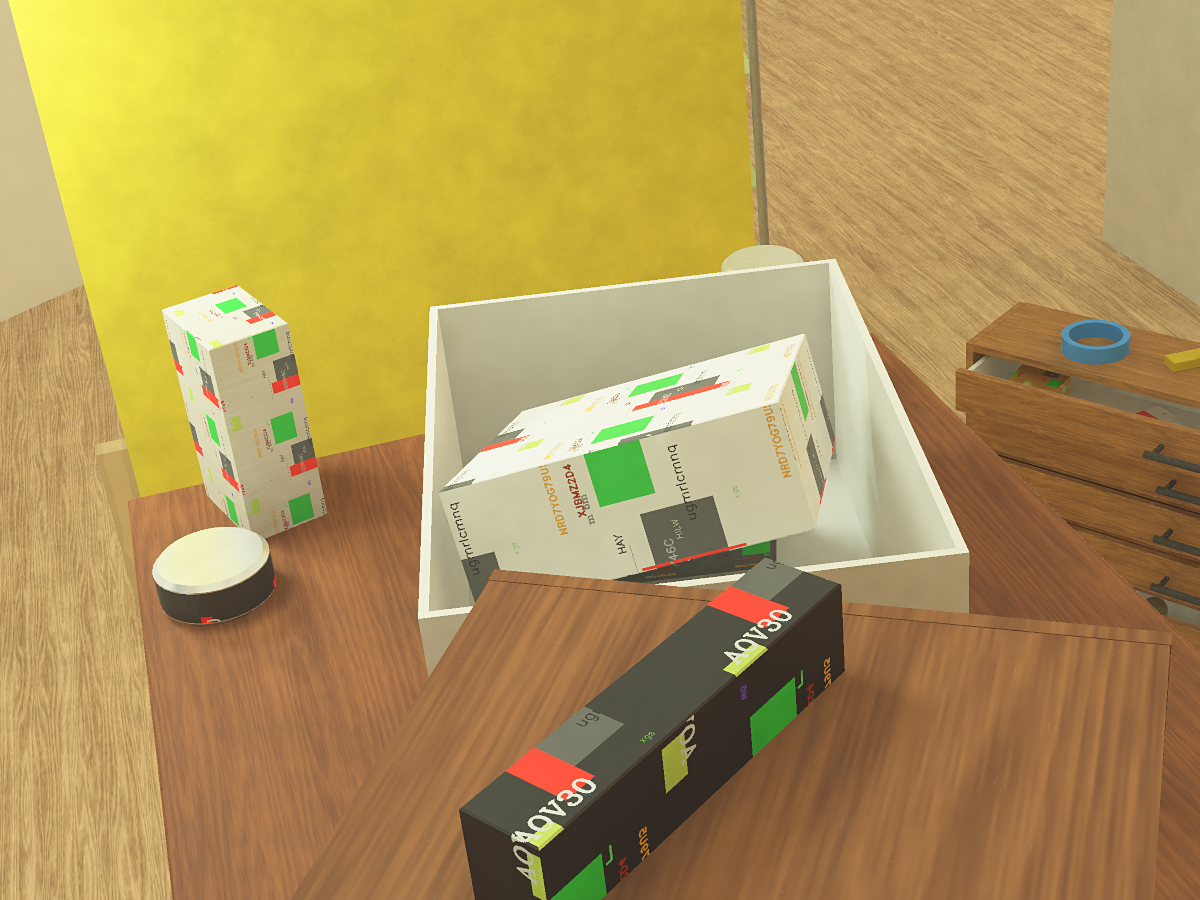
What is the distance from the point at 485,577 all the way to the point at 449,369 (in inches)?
12.49

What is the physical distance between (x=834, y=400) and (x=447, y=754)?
2.306 feet

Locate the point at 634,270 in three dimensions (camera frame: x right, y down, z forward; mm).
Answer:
(36, -187, 1860)

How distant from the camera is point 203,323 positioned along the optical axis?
1330 mm

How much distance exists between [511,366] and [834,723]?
0.66m

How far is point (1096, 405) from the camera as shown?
2.46m

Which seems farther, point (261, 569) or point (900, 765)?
point (261, 569)

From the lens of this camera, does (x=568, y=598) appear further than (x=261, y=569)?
No

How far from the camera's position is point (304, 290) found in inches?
69.59

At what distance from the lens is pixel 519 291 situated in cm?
183.4

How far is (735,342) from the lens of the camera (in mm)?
1335

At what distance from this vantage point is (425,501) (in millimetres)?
1069

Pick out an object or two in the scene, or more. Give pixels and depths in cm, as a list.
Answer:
- can (214, 576): 127.2 cm

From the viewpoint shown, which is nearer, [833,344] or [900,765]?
[900,765]

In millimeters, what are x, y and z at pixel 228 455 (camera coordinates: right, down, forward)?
(-280, 4, 1344)

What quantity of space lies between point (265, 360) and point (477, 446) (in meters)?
0.17

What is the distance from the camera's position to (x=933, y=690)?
72.7cm

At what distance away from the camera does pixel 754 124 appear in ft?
9.14
